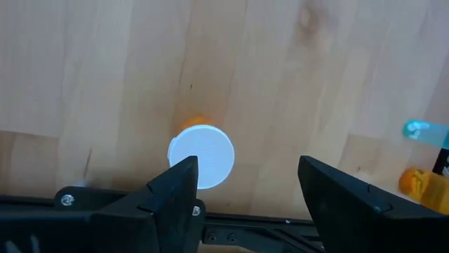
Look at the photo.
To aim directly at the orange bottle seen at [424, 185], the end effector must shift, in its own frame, down.
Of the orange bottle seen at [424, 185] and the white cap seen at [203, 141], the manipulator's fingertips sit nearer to the white cap.
